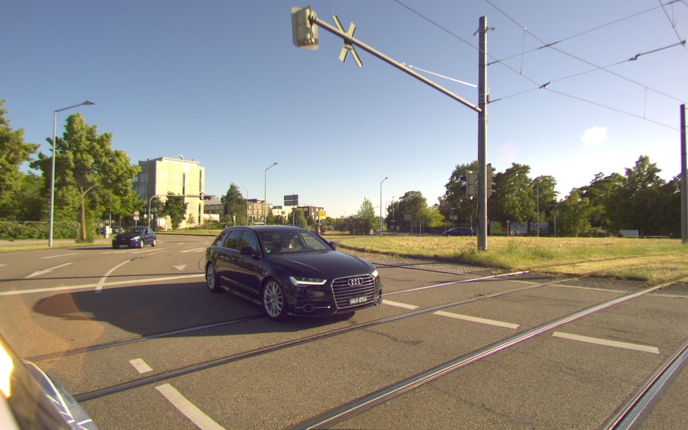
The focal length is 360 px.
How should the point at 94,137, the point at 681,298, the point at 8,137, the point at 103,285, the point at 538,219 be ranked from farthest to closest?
the point at 538,219
the point at 94,137
the point at 8,137
the point at 103,285
the point at 681,298

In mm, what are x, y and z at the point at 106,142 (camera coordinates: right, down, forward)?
(-19550, -5858, 30135)

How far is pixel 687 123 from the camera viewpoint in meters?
21.6

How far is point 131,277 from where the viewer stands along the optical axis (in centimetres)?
1159

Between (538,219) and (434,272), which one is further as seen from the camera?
(538,219)

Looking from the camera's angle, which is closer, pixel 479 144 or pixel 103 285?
pixel 103 285

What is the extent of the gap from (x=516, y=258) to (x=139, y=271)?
45.5 ft

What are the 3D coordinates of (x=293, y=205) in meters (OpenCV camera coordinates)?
(-5.14, -0.88, 40.49)

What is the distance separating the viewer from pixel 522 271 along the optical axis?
1123 centimetres

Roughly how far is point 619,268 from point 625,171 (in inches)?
2332

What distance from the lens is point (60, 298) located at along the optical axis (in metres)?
8.07

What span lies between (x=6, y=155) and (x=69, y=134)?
10.4 m

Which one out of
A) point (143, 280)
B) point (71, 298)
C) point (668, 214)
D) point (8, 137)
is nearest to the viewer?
point (71, 298)

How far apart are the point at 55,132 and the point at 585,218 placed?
70833 millimetres

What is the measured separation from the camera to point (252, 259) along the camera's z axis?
6509 mm

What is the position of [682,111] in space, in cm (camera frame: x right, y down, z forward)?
(2088, -601, 2170)

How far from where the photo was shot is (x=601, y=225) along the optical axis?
7929 cm

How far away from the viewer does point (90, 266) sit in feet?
51.8

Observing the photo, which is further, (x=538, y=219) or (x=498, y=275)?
(x=538, y=219)

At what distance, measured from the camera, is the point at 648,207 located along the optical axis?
52877 millimetres

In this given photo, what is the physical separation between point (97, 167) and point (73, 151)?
1956 millimetres

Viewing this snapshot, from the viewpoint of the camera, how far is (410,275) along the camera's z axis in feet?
37.2

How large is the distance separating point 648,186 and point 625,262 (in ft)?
187
